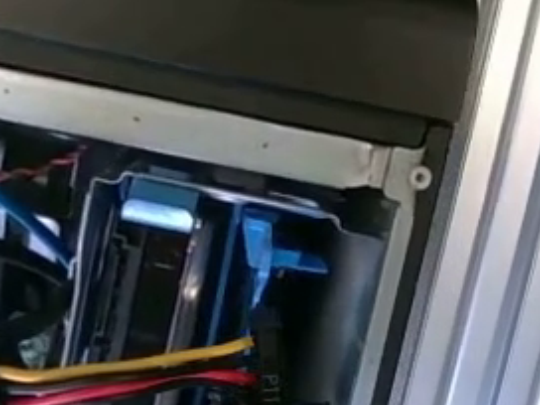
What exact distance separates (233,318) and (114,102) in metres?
0.078

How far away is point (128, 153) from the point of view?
18.9 cm

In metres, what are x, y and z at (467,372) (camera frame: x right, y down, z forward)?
(0.086, 0.074, 0.360)

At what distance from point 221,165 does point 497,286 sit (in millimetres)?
221

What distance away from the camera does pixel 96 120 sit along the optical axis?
0.162m

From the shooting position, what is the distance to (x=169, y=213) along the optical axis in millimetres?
174

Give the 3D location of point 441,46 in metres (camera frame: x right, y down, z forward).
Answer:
(0.035, -0.032, 0.163)

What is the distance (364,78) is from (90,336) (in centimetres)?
9.1

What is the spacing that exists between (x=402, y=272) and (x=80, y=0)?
89mm

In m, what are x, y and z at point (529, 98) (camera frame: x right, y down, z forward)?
(0.110, -0.045, 0.340)

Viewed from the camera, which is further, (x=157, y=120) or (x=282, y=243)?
(x=282, y=243)

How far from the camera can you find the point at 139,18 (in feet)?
0.519

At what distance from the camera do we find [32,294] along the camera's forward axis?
0.809 ft

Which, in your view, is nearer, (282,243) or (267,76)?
(267,76)

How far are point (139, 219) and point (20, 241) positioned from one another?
0.079m

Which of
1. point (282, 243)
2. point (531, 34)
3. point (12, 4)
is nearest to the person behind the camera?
point (12, 4)

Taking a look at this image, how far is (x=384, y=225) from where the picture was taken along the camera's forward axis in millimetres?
178

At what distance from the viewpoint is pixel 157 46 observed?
159mm

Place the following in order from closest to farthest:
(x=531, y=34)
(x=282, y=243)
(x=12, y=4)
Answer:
1. (x=12, y=4)
2. (x=282, y=243)
3. (x=531, y=34)

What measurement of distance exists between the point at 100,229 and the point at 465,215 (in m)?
0.205

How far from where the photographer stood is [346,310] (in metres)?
0.217

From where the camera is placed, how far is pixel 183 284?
19.0 cm

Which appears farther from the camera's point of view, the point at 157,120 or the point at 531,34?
the point at 531,34
